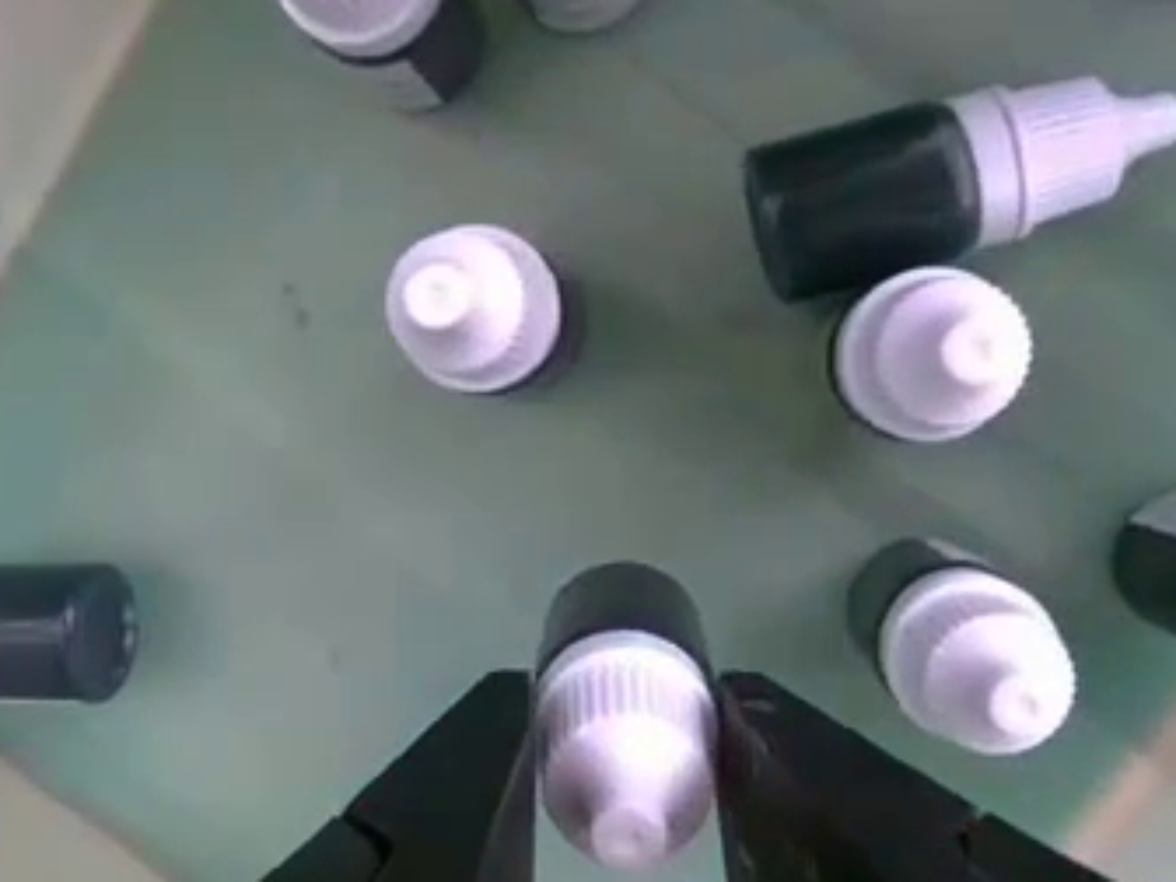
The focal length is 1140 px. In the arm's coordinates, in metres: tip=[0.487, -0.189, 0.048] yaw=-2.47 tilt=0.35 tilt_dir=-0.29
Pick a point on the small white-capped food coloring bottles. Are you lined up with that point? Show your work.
Small white-capped food coloring bottles: at (621, 729)
Spot straight below the gripper: (637, 713)
Gap right in the image ≈ 0.001 m
Gap up in the image ≈ 0.001 m
Image right, in the arm's axes = (cos(yaw), sin(yaw)) = (cos(-2.47), sin(-2.47)) = (-0.783, -0.622)
Image up, in the arm's axes = (-sin(yaw), cos(yaw)) = (0.622, -0.783)
Move = gap right × image right + gap up × image up = 0.001 × (-0.783, -0.622) + 0.001 × (0.622, -0.783) = (0.000, -0.001) m
New position = tip + move = (0.487, -0.189) + (0.000, -0.001) = (0.487, -0.190) m
Distance to move = √(0.000² + (-0.001)²) = 0.001 m
Lined up (within 0.02 m)? 0.001 < 0.02, so yes
